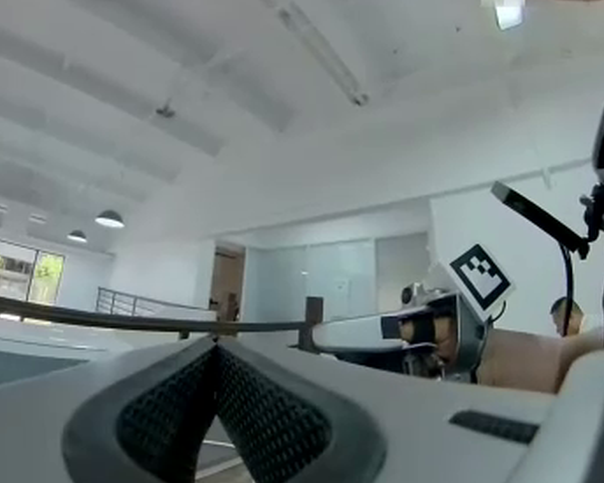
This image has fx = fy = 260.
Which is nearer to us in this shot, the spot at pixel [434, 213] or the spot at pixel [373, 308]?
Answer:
the spot at pixel [434, 213]
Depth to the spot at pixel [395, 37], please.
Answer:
2.35 meters
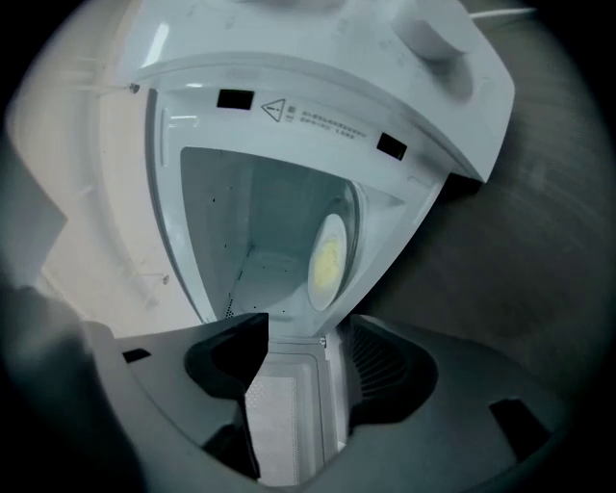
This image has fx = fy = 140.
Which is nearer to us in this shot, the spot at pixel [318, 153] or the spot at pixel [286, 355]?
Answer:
the spot at pixel [318, 153]
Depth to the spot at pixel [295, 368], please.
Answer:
0.23 meters
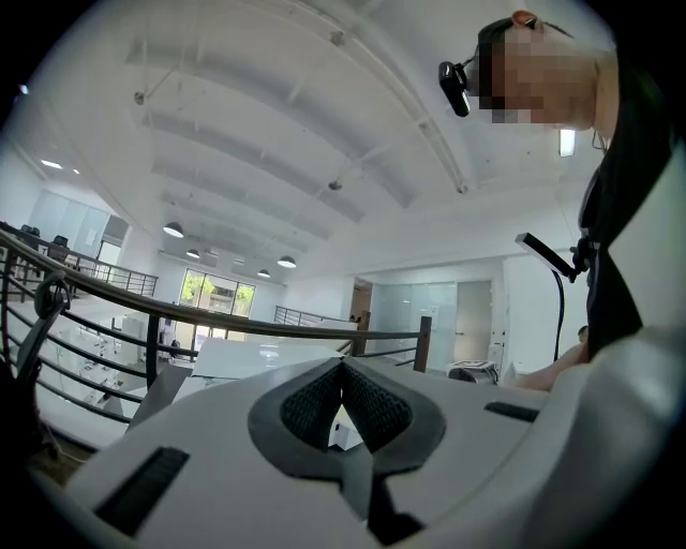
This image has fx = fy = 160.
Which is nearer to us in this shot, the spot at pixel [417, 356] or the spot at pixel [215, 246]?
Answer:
the spot at pixel [417, 356]
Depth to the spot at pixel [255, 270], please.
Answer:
6.65 meters
